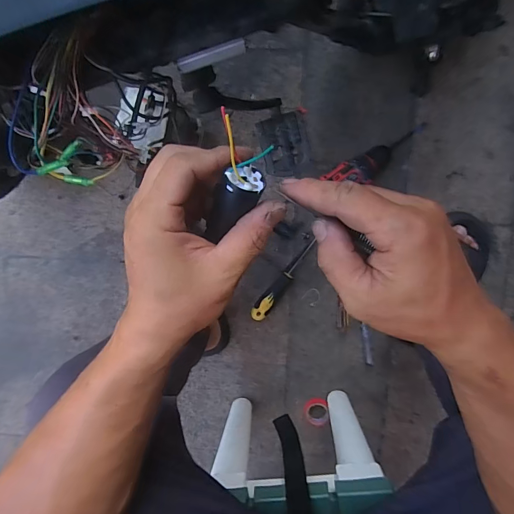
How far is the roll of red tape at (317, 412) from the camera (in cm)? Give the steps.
Opposite edges: (316, 398), (316, 426)
Physical size: about 5.8 cm
Apparent size = 426 - 398 = 28 px
Focal length: about 380 px
Depth = focal length * physical size / apparent size = 380 * 5.8 / 28 = 78.7 cm
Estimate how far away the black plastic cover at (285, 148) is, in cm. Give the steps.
Opposite edges: (282, 112), (282, 177)
Physical size: about 9.7 cm
Apparent size = 177 - 112 = 65 px
Depth = focal length * physical size / apparent size = 380 * 9.7 / 65 = 56.7 cm
